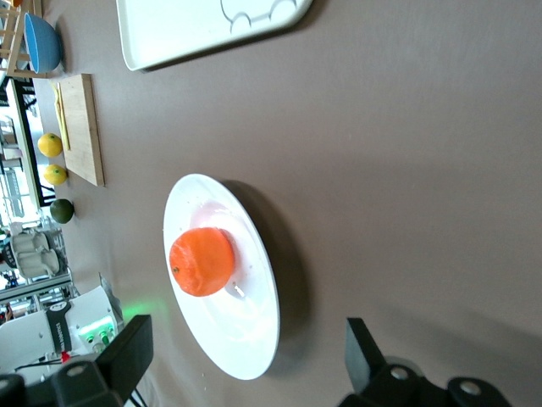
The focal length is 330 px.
gripper opening for the orange at (201, 259) (mm) ... 67
farther object (the lemon at (49, 143) | the orange at (201, 259)) ... lemon
distance from camera to the plate at (234, 324) (mm) ... 380
camera depth of the blue bowl (mm) ... 777
